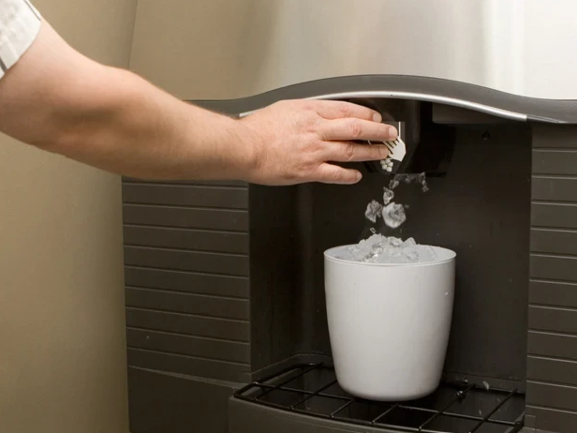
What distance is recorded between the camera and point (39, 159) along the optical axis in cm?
110

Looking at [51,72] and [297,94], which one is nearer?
[51,72]

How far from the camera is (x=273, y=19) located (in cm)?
91

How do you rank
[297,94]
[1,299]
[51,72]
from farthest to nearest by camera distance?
[1,299] > [297,94] > [51,72]

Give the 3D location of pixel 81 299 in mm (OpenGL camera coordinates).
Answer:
(-278, -111, -1169)

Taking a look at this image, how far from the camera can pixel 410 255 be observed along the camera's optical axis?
94cm

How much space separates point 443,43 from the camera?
0.82 m

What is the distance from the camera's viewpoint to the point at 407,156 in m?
0.89

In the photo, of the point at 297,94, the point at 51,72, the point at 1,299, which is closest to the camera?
the point at 51,72

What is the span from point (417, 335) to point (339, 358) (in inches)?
3.7

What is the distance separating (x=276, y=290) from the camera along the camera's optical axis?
1023mm

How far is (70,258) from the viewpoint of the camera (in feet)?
3.77

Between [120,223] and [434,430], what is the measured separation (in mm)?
547

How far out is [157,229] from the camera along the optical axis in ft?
3.37

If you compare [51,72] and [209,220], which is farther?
[209,220]

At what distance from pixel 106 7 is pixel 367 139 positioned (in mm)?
478

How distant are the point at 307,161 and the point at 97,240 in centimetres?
44

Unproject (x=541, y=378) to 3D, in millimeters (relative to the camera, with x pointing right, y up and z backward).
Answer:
(232, -148, -820)

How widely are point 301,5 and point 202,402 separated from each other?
0.46 metres

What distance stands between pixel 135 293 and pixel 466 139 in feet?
1.40

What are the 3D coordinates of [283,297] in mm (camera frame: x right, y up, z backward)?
(-6, -95, -1035)

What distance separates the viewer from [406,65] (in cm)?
83
